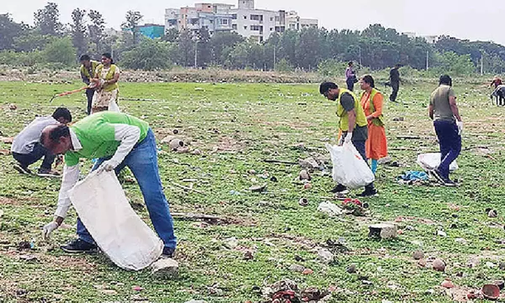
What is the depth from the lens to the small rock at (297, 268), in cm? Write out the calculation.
Edge pixels: (289, 267), (304, 269)
Real span across the line of sight: about 12.2 cm
Span in pixels = sqrt((304 - 289)^2 + (269 - 267)^2) = 15 px
Focal length: about 770 px
Distance from the camera = focal length * real span / span in pixels = 770 * 12.2 / 15 = 626.3 cm
